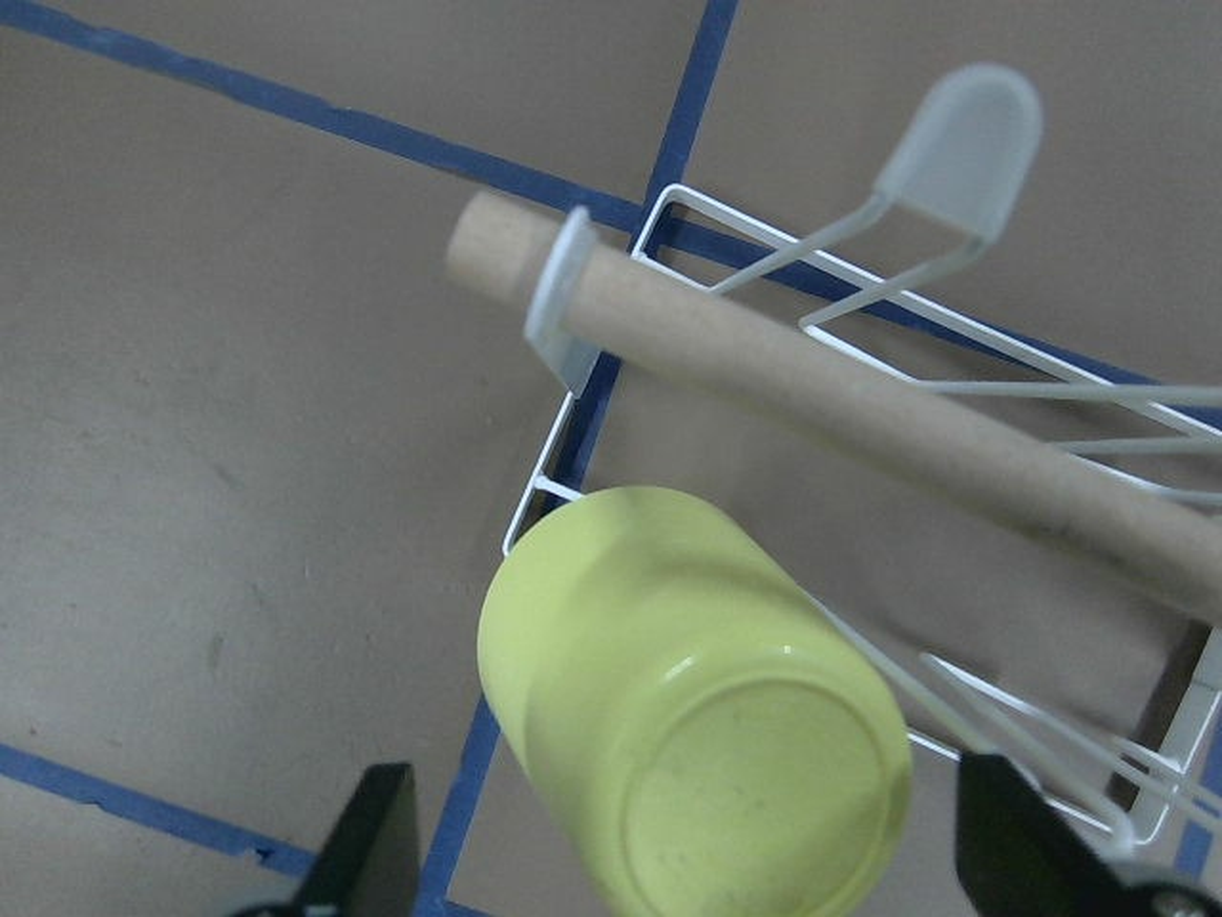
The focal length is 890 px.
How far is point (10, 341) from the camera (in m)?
0.296
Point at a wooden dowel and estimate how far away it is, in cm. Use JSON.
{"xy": [701, 342], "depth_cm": 12.2}
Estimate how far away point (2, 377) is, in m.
0.296
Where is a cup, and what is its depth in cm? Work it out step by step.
Pixel: (715, 749)
Endpoints: (549, 808), (833, 628)
Apparent size = sqrt((833 - 549)^2 + (808 - 628)^2) = 336 px
Real size: about 5.6 cm
Distance from the camera = focal length * real size / apparent size = 890 * 5.6 / 336 = 14.8 cm
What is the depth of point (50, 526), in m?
0.296
